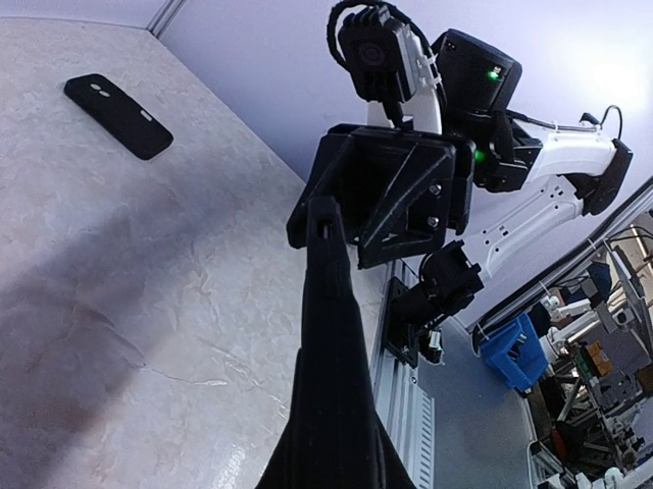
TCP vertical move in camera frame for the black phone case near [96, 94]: Up.
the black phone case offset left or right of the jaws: 27.7 cm to the left.
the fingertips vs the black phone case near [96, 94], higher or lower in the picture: Lower.
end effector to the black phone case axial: 32.9 cm.
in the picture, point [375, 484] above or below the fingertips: Below.
